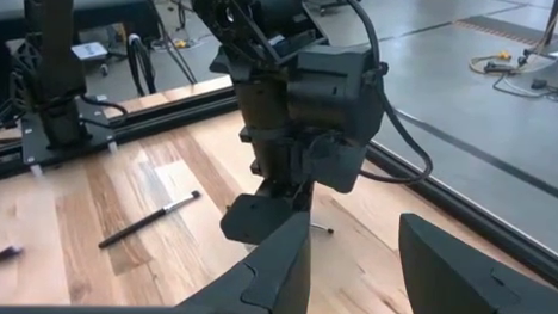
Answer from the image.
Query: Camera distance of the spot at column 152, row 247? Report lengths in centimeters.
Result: ~45.5 cm
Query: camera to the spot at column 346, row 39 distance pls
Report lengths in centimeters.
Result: ~371.9 cm
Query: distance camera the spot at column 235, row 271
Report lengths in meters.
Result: ~0.072 m
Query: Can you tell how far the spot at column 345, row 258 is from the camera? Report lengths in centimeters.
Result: ~41.4 cm
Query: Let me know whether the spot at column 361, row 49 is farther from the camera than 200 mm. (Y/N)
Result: Y
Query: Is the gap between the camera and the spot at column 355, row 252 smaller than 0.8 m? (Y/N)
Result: Y
